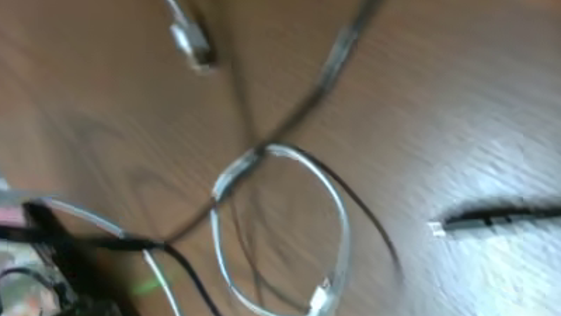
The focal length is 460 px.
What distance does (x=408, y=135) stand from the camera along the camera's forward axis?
0.176 m

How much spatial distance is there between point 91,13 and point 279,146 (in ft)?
0.704

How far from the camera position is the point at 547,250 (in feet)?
0.471

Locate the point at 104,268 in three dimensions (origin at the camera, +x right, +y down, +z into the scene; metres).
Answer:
(-0.182, 0.117, 0.497)

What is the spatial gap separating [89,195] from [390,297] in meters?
0.359

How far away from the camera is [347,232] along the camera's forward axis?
0.215 m

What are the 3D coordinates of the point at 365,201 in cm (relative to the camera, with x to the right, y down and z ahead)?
(3.8, 2.0, 20.2)

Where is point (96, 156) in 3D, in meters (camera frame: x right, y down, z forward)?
(-0.163, -0.001, 0.432)

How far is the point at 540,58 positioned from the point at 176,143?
9.37 inches

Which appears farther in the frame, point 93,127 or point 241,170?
point 93,127

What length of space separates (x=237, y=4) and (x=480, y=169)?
146 millimetres

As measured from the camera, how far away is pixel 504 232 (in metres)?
0.154

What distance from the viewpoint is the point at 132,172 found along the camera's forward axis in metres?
0.381

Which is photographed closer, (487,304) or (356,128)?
(487,304)

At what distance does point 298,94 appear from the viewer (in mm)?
218

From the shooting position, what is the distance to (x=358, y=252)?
0.212 m

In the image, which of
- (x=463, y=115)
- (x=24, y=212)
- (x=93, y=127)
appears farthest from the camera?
(x=24, y=212)

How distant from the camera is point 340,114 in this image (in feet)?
0.659

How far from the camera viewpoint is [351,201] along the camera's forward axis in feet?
0.682

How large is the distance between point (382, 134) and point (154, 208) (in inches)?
9.17

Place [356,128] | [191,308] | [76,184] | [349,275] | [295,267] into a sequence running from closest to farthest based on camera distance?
1. [356,128]
2. [349,275]
3. [295,267]
4. [191,308]
5. [76,184]

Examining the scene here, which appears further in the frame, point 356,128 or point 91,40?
point 91,40

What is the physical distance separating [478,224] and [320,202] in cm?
8.3
